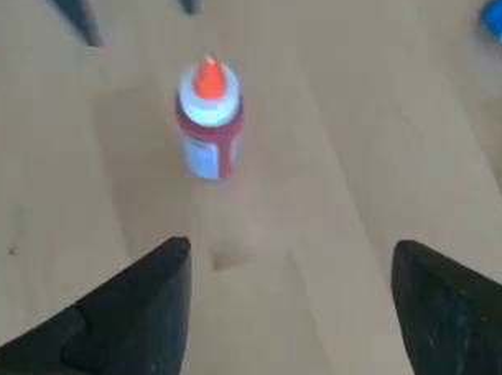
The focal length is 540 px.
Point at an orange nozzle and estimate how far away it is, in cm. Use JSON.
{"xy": [208, 83], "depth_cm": 24.3}
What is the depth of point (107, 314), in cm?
7.5
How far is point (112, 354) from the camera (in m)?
0.065
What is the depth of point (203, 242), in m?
0.321
